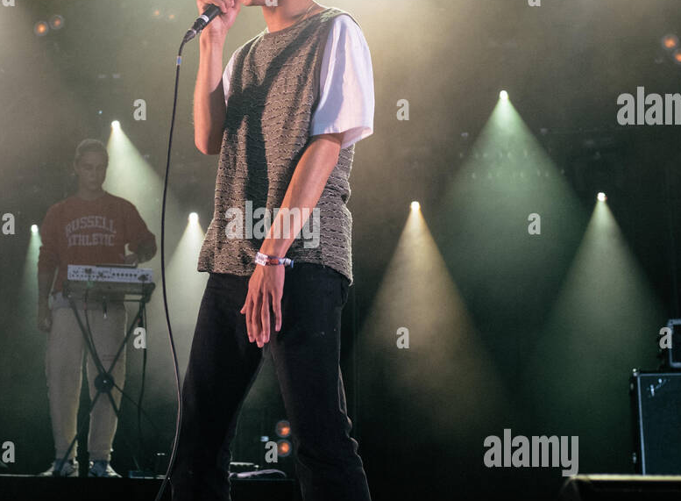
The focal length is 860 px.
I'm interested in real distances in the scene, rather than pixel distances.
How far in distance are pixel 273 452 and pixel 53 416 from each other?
2193mm

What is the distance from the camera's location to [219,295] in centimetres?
209

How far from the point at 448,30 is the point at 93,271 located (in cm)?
425

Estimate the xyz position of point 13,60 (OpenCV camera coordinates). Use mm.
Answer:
(-2681, -1562, 6869)

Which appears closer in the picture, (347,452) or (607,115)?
(347,452)

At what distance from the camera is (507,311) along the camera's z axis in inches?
293

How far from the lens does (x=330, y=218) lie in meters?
2.12

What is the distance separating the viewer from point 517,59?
7.44m

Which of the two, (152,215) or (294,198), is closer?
(294,198)

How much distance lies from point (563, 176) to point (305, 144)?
584 cm

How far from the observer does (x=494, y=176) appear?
7.63 metres

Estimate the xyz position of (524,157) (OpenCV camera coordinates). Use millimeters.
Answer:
(1588, -805, 7608)

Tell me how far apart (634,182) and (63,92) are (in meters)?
4.98

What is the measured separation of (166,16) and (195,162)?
128 cm

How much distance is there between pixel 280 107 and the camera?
2.19 metres

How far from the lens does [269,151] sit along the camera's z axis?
2185mm

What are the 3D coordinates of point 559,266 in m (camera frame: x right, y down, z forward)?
(1.87, 0.14, 7.52)

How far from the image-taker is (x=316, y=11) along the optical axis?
2.28 metres

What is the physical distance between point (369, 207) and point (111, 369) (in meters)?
3.48

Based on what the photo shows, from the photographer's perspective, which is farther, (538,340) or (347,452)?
(538,340)

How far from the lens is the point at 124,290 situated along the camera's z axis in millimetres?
4206
